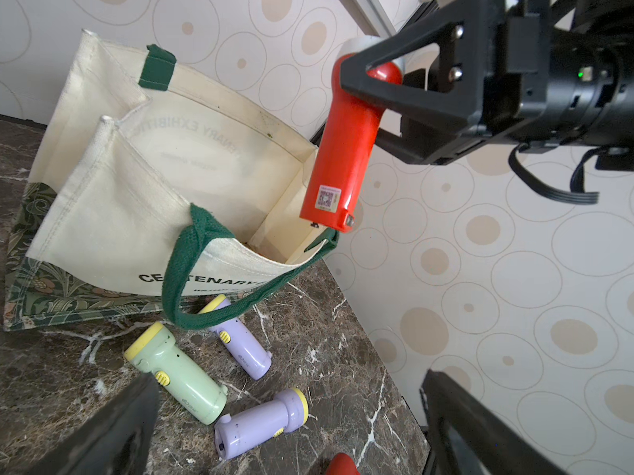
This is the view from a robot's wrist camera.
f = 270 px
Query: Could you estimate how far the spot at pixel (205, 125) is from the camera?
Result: 34.1 cm
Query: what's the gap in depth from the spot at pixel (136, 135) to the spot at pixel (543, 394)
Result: 26.3 cm
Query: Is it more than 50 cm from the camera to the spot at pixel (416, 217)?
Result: yes
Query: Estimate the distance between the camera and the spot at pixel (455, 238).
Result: 62.1 cm
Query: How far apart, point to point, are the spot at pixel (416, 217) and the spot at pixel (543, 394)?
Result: 39.1 cm
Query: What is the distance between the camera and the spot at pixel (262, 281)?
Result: 26.2 cm
